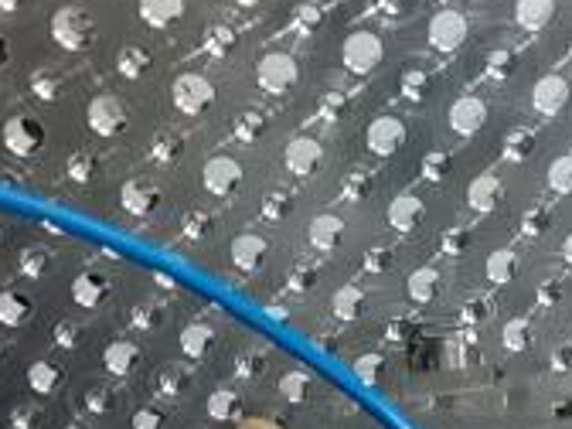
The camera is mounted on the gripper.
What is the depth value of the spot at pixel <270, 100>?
roughly 24.1 cm
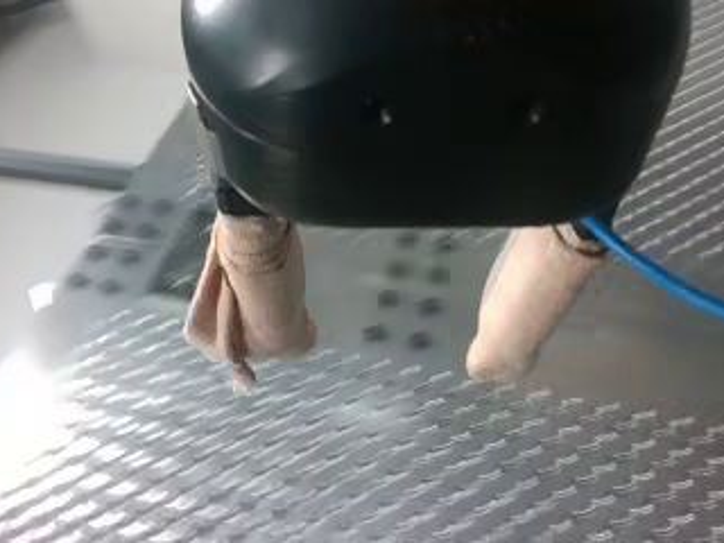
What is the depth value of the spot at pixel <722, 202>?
roughly 51.8 cm
